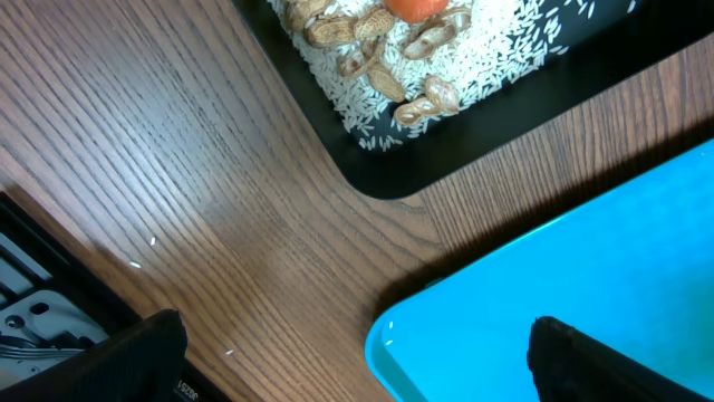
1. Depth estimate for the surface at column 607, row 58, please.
~16.9 cm.
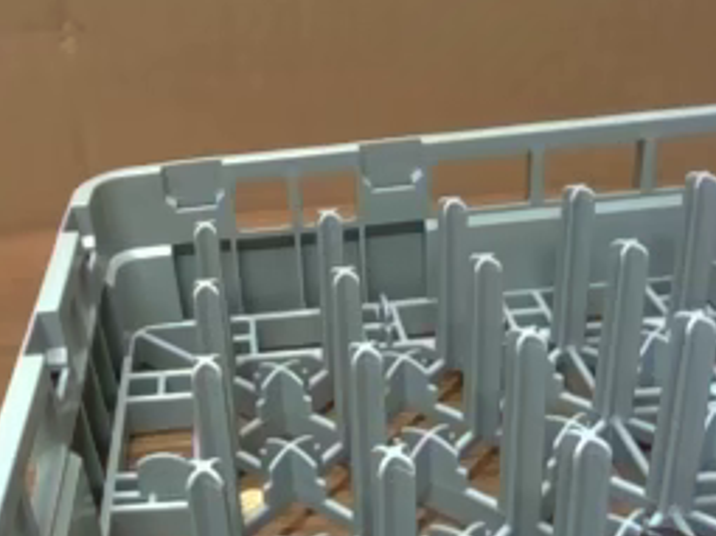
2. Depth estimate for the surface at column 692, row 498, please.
~33.6 cm.
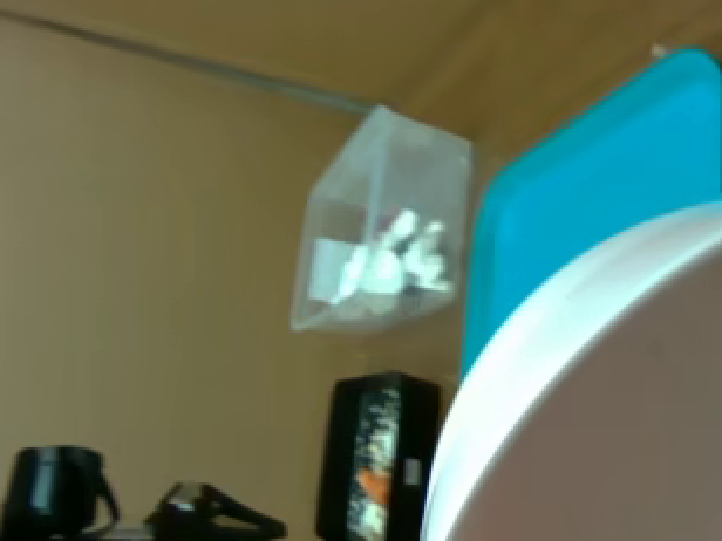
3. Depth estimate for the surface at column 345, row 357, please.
~104.1 cm.
